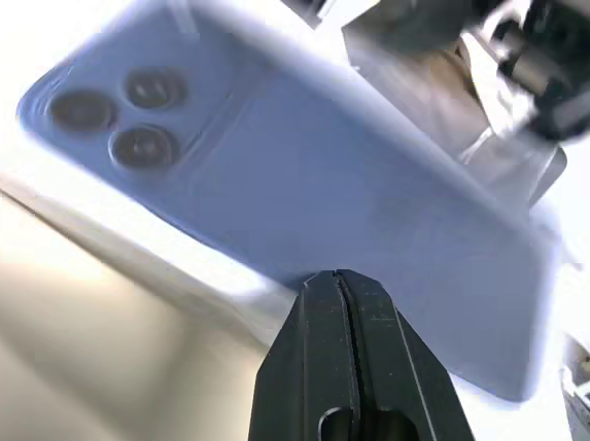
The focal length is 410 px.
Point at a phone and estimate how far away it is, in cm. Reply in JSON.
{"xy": [255, 143], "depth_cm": 11.4}
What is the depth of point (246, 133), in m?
0.115
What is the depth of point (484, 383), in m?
0.108
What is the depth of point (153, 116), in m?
0.107
